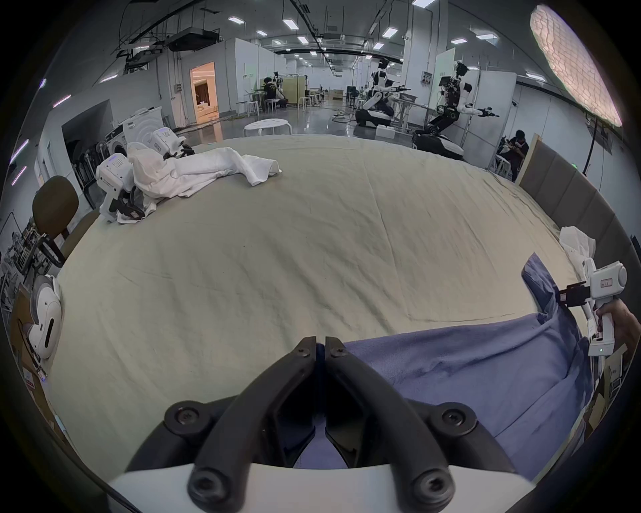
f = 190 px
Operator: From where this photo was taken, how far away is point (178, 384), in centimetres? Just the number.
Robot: 12.9
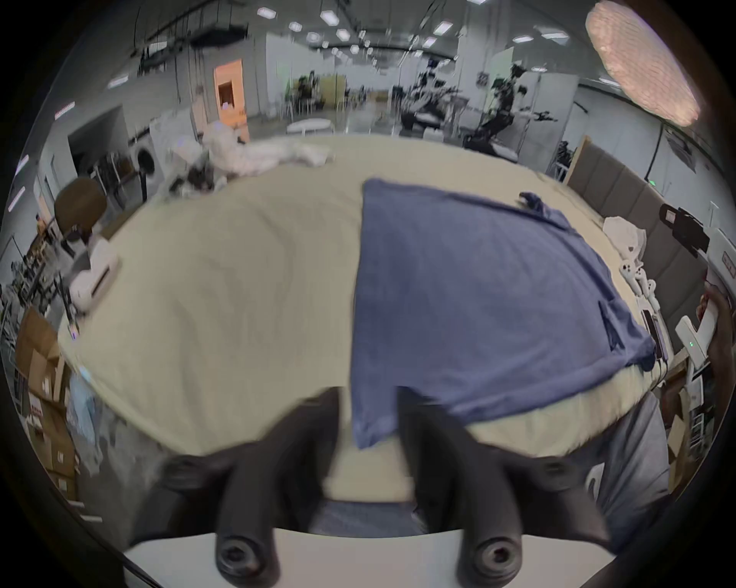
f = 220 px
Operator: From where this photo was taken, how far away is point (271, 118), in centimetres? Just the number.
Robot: 413.1
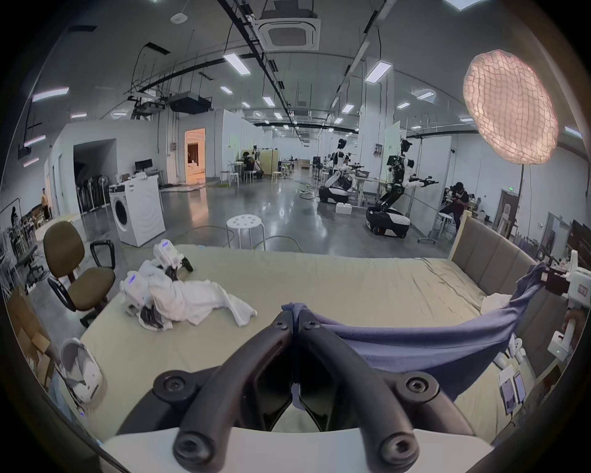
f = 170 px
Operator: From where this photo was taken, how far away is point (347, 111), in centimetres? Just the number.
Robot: 532.1
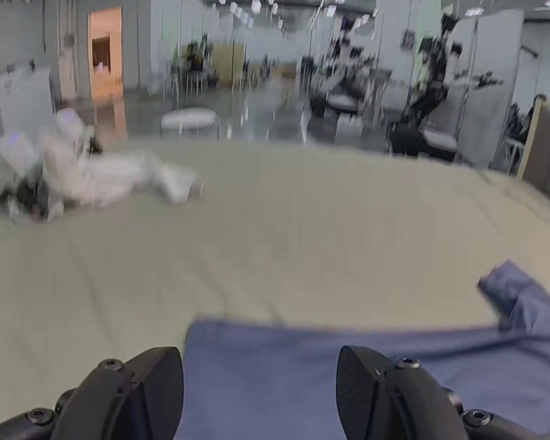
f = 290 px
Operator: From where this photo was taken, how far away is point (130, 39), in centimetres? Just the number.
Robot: 525.9
